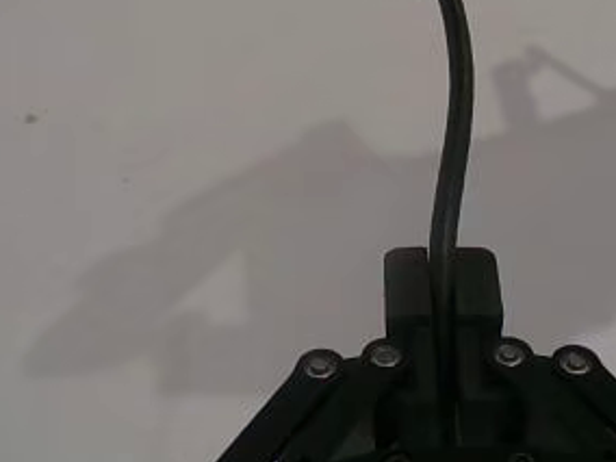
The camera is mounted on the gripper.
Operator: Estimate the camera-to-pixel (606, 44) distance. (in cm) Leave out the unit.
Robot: 29.2
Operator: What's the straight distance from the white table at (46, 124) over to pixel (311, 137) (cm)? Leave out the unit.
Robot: 12.2
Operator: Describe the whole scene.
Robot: A black robotic gripper reaches in from the bottom of the view, with a dark cable running upward from between its fingers. Behind it is a plain, pale surface with a few small dark specks. Soft shadows, including one shaped like an arm, fall across the surface.
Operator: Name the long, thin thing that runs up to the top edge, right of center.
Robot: A black cable
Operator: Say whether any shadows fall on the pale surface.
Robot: Yes, there are shadows.
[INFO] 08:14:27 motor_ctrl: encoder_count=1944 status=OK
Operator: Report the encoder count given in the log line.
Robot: The encoder count is 1944.
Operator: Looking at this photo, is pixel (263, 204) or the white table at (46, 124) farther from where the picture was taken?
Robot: white table at (46, 124)
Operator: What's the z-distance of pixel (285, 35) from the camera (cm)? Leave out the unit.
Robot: 34.9
